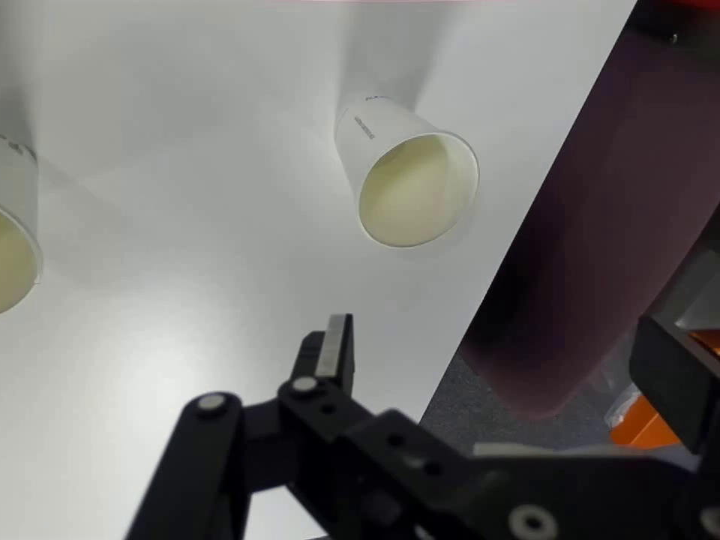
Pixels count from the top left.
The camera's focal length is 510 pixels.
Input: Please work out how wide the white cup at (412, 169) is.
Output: 71 mm.
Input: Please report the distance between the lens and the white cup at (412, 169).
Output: 360 mm.
